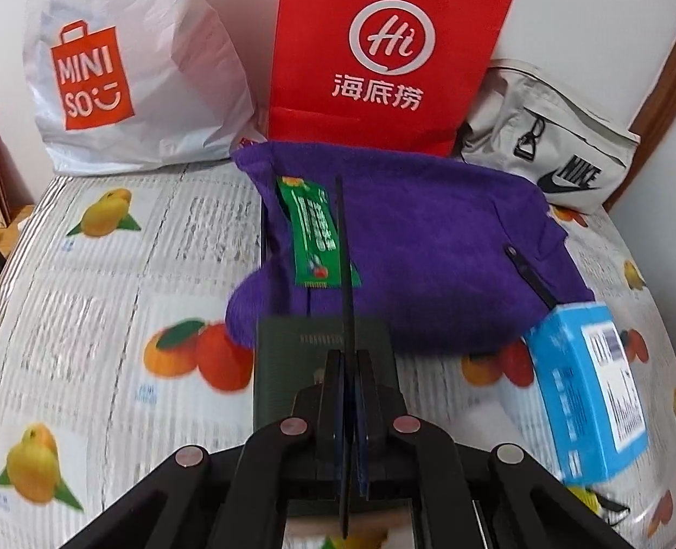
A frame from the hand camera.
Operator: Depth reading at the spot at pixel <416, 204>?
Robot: approximately 34.9 cm
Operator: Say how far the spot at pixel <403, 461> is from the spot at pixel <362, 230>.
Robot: approximately 25.7 cm
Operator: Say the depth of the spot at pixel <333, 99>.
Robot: approximately 32.2 cm
